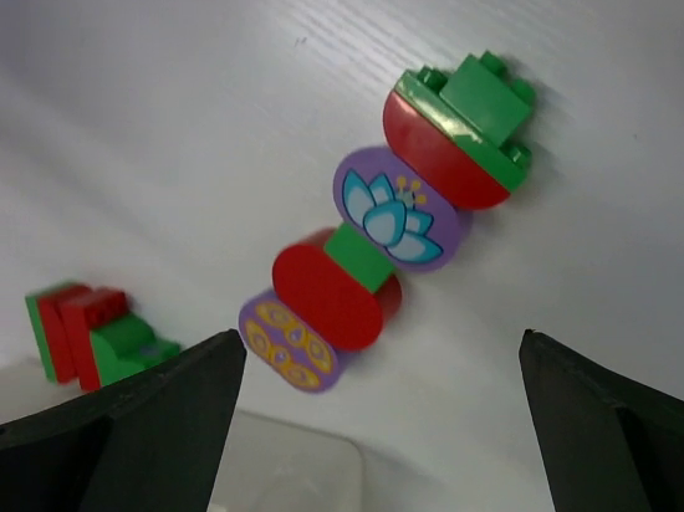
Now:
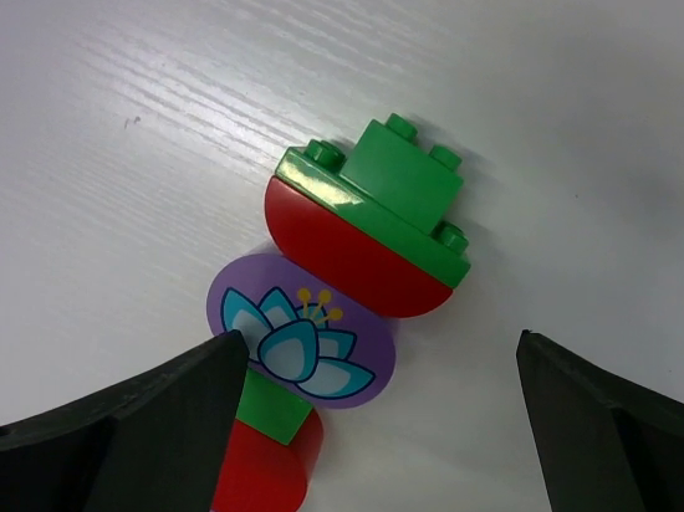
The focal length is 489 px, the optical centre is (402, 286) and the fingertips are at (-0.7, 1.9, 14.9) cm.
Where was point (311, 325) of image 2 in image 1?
[403, 205]
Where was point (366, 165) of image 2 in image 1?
[460, 89]
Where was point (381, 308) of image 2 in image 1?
[454, 200]
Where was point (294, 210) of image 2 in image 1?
[402, 118]
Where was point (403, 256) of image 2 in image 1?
[477, 163]
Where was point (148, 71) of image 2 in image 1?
[317, 3]
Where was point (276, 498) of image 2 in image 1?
[359, 331]
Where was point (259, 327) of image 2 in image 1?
[366, 201]
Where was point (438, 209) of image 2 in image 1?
[508, 129]
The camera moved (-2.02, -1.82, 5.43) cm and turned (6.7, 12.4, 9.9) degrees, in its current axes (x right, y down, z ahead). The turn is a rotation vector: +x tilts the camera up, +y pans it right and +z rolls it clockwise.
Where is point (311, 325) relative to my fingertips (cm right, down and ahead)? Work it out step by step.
In image 1: (403, 205)
Lens distortion: small
Corrected for the turn = (403, 205) rotated by (-6.7, -12.4, -9.9) degrees = (287, 272)
Parallax in y = 272 - 325 = -53 px
Pixels from centre = 272 - 286 = -14 px
Depth = (focal length * move down - pixels from centre * move ahead) / parallax = (489 * (-1.82) - (-14) * 5.43) / (-53) = (-889.98 - (-76.02)) / (-53) = -813.96 / (-53) = 15.4 cm
Right of the camera = (x - centre x) * depth / focal length = (311 - 402) * 15.4 / 489 = -2.9 cm
Down from the camera = (y - centre y) * depth / focal length = (325 - 286) * 15.4 / 489 = 1.2 cm
From the fingertips = (right, down, depth) - fingertips = (-2.9, 1.2, 15.4) - (-0.7, 1.9, 14.9) = (-2.2, -0.7, 0.5) cm
Between the fingers? maybe
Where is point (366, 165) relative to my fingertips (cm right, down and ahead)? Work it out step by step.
In image 1: (460, 89)
Lens distortion: small
Corrected for the turn = (460, 89) rotated by (-6.7, -12.4, -9.9) degrees = (325, 154)
Parallax in x = 325 - 366 = -41 px
Pixels from centre = 325 - 402 = -77 px
Depth = (focal length * move right - pixels from centre * move ahead) / parallax = (489 * (-2.02) - (-77) * 5.43) / (-41) = (-987.78 - (-418.11)) / (-41) = -569.67 / (-41) = 13.9 cm
Right of the camera = (x - centre x) * depth / focal length = (366 - 402) * 13.9 / 489 = -1.0 cm
Down from the camera = (y - centre y) * depth / focal length = (165 - 286) * 13.9 / 489 = -3.4 cm
From the fingertips = (right, down, depth) - fingertips = (-1.0, -3.4, 13.9) - (-0.7, 1.9, 14.9) = (-0.3, -5.3, -1.0) cm
Between the fingers? no
